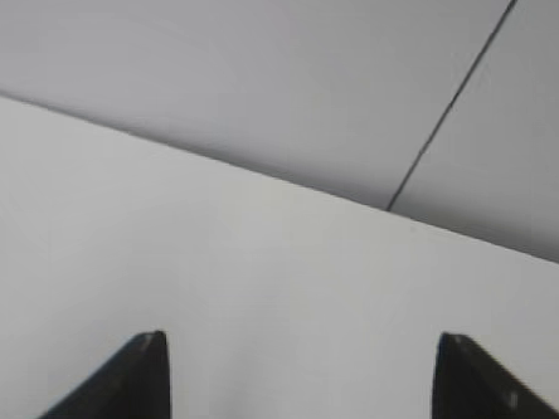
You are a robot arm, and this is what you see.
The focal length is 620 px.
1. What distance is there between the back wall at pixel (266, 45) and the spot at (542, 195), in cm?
17 centimetres
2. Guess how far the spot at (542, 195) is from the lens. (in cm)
33 centimetres
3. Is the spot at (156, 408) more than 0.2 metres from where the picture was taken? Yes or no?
no
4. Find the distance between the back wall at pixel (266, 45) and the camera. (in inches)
11 inches
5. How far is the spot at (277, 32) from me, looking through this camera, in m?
0.28 metres
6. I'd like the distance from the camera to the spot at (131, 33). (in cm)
29 centimetres
